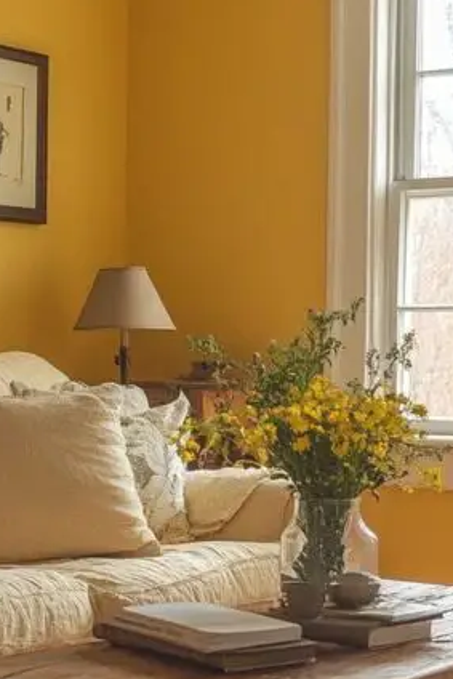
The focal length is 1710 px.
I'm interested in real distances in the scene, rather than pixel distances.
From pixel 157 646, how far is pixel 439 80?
3075mm

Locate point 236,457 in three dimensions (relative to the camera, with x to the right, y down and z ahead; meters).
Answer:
(0.03, 0.36, 5.29)

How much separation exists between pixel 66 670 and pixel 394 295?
2973 millimetres

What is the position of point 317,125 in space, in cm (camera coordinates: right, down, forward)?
(29, -67, 547)

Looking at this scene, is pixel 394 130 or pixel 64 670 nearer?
pixel 64 670

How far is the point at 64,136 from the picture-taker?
18.5ft

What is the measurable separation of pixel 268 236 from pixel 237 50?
0.62 metres

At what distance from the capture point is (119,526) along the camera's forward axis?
417 cm

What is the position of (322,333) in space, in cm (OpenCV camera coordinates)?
(17, -1, 309)

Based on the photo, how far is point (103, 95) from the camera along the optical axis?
5820 mm

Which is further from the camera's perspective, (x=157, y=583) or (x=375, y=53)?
(x=375, y=53)

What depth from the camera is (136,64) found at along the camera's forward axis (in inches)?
232

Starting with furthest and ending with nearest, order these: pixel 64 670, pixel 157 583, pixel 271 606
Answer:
pixel 157 583 > pixel 271 606 > pixel 64 670

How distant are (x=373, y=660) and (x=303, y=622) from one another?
23cm

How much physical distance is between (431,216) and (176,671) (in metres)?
3.00

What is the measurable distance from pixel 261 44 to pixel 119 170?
68cm

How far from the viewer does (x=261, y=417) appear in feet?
9.85

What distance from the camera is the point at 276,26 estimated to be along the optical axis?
18.3 feet

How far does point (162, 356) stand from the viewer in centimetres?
580

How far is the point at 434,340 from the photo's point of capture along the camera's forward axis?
532 centimetres

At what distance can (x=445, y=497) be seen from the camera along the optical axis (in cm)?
519

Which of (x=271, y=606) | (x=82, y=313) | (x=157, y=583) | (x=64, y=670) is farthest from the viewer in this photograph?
(x=82, y=313)

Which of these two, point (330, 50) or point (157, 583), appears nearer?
point (157, 583)
